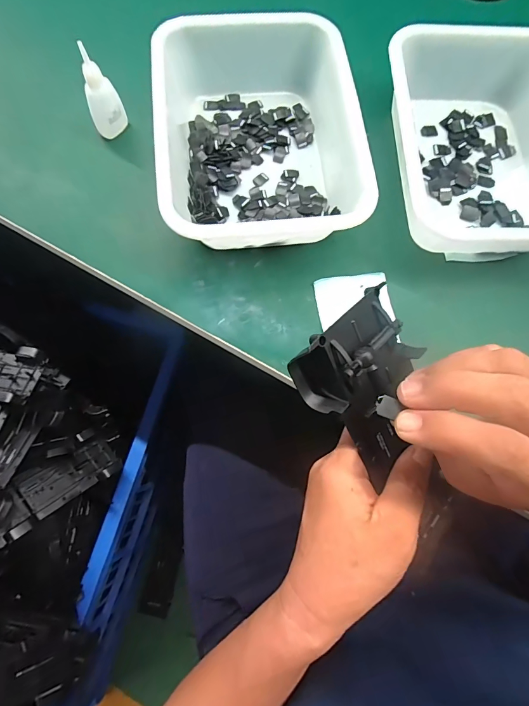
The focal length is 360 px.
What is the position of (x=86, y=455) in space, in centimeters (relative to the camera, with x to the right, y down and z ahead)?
(-26.8, 15.5, 53.2)

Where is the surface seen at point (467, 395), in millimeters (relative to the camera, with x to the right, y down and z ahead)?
(89, 19, 156)

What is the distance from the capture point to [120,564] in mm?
701

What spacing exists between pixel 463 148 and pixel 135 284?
0.384 metres

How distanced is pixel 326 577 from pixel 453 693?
0.363 ft

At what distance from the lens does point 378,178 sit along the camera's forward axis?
1.160 feet

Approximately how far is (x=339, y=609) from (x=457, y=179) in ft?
1.348

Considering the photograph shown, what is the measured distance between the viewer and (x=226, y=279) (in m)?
0.344

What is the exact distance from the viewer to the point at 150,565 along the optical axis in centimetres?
90.2

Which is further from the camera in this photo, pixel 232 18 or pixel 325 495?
pixel 232 18

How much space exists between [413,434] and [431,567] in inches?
7.86

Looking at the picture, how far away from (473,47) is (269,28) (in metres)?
0.216

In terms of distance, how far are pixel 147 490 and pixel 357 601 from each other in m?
0.644

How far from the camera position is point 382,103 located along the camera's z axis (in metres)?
0.365

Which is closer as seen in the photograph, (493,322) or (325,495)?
(325,495)

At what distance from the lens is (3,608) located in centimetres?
46.9

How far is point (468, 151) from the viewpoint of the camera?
39.6cm

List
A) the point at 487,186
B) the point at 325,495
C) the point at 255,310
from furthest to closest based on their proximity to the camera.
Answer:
the point at 487,186, the point at 255,310, the point at 325,495

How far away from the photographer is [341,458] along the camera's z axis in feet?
0.658

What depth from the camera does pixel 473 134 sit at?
40.3 centimetres

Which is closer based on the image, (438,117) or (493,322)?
(493,322)

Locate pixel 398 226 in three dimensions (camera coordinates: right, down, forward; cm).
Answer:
(13.3, -12.6, 35.4)

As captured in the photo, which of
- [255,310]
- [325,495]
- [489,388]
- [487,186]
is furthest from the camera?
[487,186]
